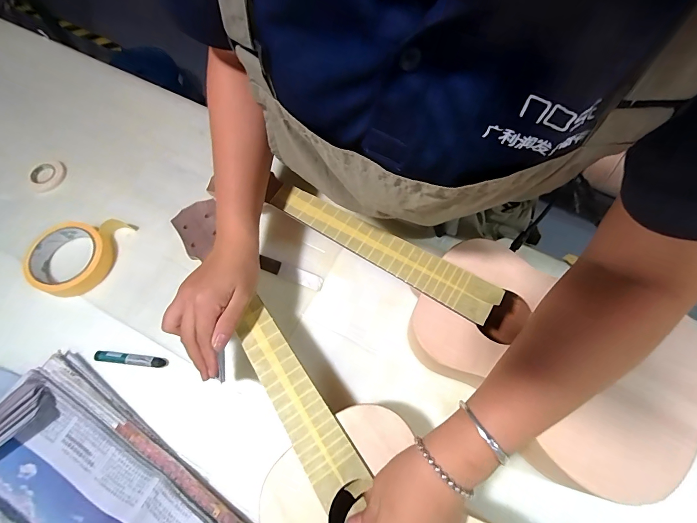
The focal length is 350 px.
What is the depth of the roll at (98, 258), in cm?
44.6
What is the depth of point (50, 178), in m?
0.496
